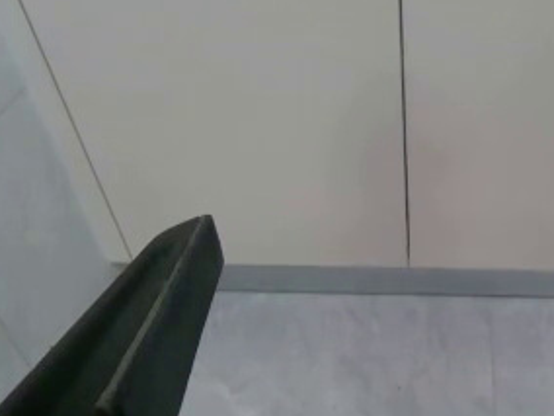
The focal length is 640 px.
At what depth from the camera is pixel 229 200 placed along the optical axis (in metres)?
0.899

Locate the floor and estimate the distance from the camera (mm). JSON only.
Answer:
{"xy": [453, 413], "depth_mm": 832}

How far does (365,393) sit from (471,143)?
38.2cm

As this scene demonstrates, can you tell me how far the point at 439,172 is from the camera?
2.634 ft

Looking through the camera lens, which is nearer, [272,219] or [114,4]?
[114,4]

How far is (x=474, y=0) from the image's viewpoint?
0.658 metres

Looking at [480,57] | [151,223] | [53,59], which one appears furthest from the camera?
[151,223]

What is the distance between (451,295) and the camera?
3.309ft

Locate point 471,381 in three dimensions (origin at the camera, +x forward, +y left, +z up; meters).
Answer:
(0.868, -0.277, -0.249)

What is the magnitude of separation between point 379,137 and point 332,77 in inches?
3.78

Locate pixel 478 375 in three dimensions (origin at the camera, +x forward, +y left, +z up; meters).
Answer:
(0.875, -0.291, -0.243)

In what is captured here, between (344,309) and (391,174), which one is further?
(344,309)

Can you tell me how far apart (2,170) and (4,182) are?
0.044 ft

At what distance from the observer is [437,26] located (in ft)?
2.244

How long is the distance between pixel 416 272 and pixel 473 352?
0.514ft

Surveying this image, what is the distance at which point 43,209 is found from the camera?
86.9 cm

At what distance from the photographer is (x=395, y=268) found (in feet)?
3.255

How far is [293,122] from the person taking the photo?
0.801 metres
